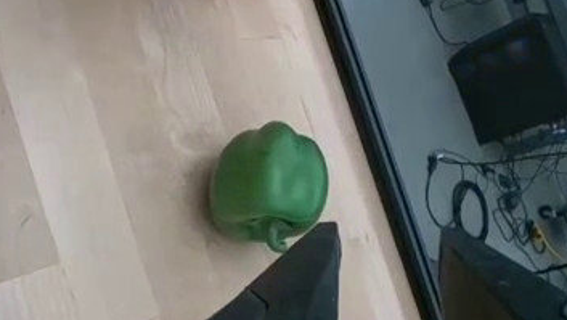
- the point at (395, 73) vs the point at (259, 37) depth delta (m): 1.665
- the point at (450, 2) distance to camera (m): 2.660
- the point at (134, 132) camera depth (m): 0.367
- the point at (52, 147) observed depth (m): 0.330
